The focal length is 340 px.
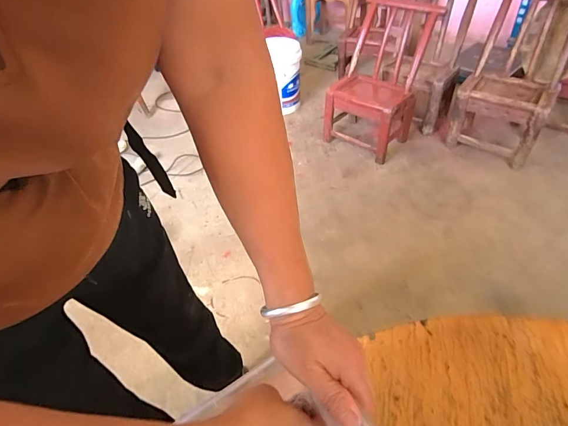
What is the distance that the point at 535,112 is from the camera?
4.397 feet

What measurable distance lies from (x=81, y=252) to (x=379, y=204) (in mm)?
1314

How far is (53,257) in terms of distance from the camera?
31.2 cm

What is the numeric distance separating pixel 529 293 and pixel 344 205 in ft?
2.493

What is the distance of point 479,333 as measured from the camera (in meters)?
0.434

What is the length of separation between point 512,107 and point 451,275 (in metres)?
0.778

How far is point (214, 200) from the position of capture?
1600 mm

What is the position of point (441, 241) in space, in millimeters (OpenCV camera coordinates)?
(638, 116, 1345)

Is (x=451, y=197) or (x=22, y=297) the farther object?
(x=451, y=197)

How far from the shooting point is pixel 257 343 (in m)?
1.125

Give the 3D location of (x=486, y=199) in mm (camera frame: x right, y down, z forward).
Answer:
(876, -59, 1425)

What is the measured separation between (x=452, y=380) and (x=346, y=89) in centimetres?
143.0

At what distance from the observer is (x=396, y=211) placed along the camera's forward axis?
4.806ft

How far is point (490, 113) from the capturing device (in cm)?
148.2

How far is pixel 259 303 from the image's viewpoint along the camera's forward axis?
1210 millimetres

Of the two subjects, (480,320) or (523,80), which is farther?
(523,80)

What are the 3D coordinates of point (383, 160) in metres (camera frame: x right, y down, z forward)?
(0.490, -0.257, 1.644)

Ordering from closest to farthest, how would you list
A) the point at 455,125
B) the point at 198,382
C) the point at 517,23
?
the point at 198,382, the point at 455,125, the point at 517,23

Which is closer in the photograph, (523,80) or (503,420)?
(503,420)

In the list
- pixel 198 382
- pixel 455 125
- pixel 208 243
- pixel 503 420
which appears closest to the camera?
pixel 503 420

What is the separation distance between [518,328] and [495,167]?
4.650 feet

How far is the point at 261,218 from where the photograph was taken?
0.308 meters

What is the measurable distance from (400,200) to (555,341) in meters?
1.113
